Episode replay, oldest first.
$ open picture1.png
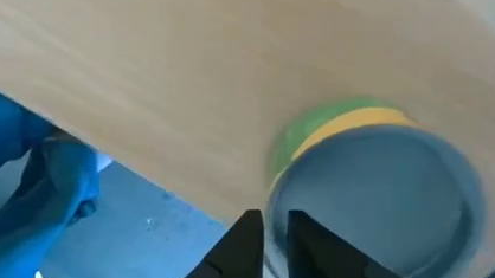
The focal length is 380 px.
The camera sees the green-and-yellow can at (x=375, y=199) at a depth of 14 centimeters.
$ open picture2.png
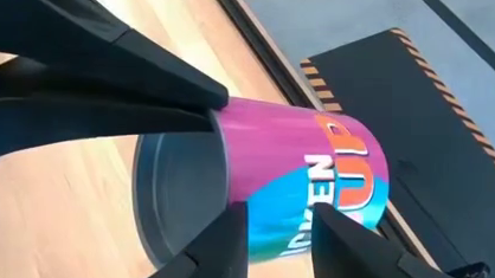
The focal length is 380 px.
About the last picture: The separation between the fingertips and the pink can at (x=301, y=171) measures 2 centimeters.
